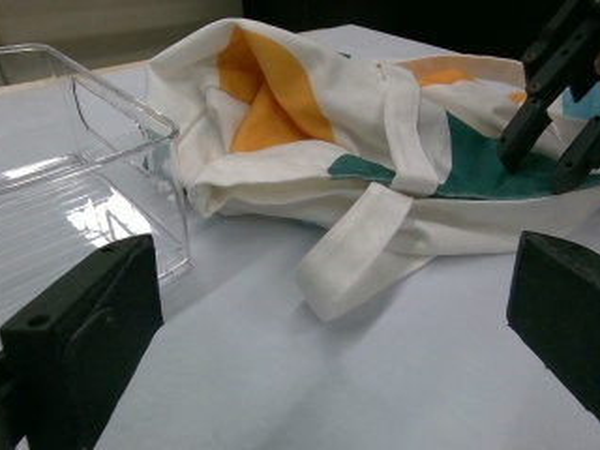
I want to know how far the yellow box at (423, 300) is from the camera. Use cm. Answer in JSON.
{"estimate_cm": null}
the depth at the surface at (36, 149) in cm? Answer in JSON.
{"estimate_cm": 30}
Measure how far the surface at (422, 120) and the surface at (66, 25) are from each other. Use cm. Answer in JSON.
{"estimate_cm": 147}
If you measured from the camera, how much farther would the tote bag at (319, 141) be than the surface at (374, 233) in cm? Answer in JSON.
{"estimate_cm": 7}
